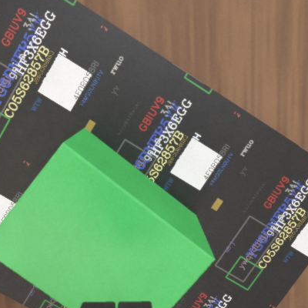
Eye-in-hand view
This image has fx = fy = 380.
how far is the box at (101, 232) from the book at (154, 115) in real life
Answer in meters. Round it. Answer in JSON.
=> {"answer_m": 0.07}
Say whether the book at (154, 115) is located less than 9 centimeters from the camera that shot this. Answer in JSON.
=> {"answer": false}
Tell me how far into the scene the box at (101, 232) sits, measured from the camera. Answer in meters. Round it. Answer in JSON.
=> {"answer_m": 0.13}
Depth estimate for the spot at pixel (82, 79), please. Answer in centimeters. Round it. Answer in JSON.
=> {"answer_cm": 18}
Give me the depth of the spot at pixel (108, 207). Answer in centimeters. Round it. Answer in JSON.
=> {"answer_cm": 13}
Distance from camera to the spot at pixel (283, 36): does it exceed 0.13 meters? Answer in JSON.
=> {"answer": true}
